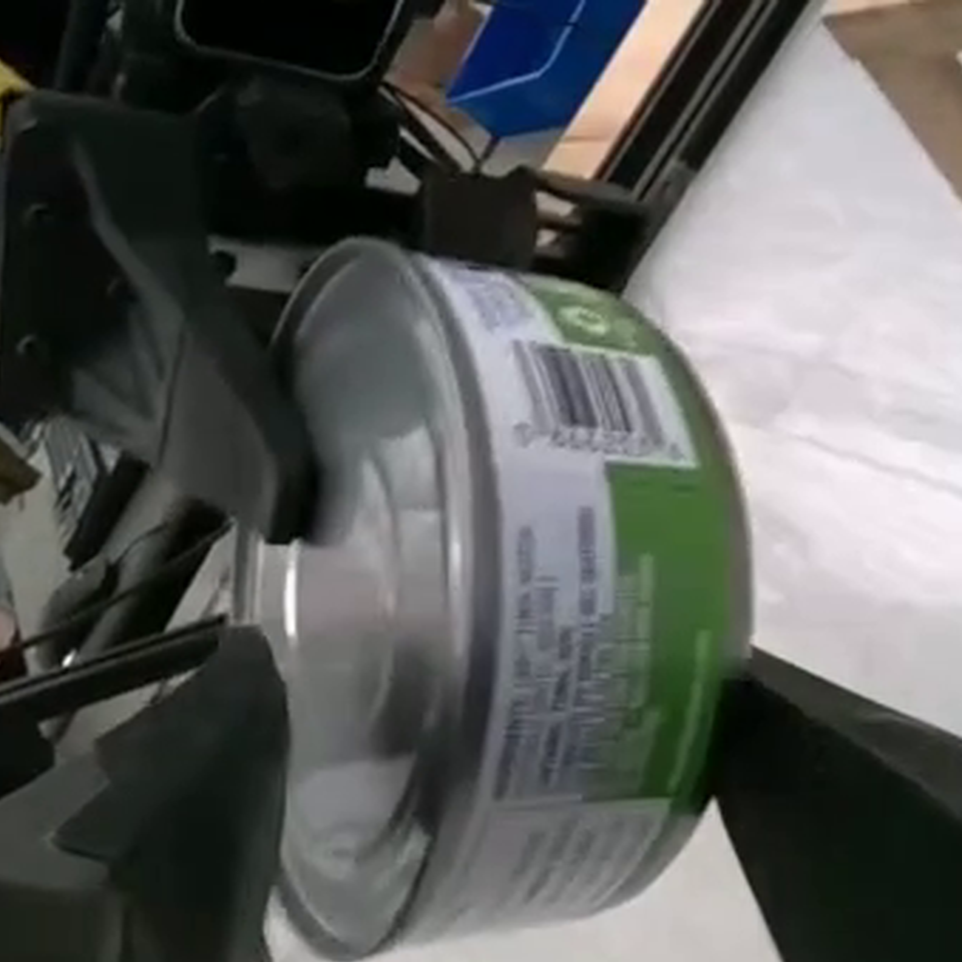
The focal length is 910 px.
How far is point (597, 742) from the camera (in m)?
0.088
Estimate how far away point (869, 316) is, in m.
0.412
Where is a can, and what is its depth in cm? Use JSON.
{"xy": [503, 605], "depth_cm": 8.5}
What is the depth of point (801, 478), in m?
0.399
